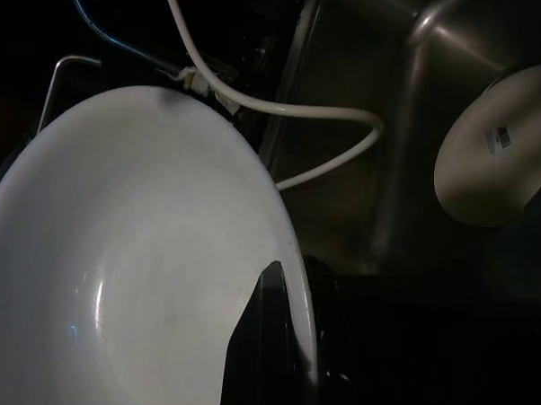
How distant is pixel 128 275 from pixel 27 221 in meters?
0.04

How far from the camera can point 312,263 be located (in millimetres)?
85

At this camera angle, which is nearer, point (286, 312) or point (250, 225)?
point (286, 312)

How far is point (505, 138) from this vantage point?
381 millimetres

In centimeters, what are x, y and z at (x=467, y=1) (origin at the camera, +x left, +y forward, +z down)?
(-25.9, 47.3, -26.5)

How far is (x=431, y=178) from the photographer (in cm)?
46.0

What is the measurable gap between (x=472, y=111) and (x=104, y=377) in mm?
427

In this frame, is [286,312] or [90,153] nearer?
[286,312]

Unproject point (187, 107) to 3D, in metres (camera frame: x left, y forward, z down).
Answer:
(0.022, 0.097, -0.025)

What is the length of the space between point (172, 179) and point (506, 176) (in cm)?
38.3

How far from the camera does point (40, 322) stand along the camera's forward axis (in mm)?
146

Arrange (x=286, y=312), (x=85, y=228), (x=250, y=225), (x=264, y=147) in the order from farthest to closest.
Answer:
(x=264, y=147) > (x=85, y=228) > (x=250, y=225) > (x=286, y=312)

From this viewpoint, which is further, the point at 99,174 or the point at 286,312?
the point at 99,174

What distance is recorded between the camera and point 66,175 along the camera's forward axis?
0.445 feet

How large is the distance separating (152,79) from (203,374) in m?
0.49

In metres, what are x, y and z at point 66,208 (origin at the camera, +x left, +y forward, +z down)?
(0.081, 0.143, 0.003)

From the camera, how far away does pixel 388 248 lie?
0.46 metres

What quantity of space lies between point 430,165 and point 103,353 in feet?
1.43

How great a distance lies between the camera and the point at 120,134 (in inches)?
4.84

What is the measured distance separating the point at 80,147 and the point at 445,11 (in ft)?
1.77

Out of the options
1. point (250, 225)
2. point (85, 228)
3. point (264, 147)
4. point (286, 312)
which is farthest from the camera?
point (264, 147)

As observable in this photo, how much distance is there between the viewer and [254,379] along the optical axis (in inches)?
2.52

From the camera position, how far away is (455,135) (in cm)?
41.5
